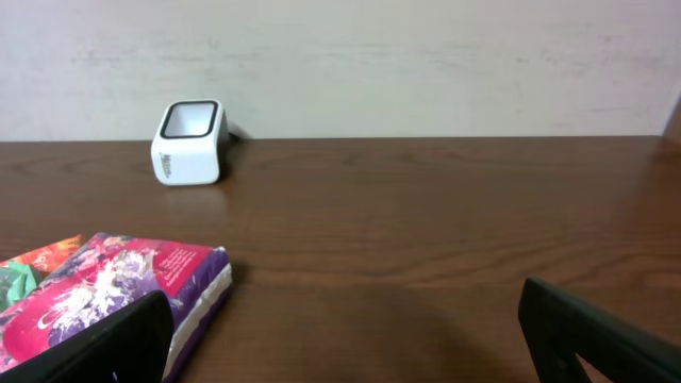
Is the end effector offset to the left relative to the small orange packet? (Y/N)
N
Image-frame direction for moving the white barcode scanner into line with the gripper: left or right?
right
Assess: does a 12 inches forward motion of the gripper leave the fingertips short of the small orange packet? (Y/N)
N
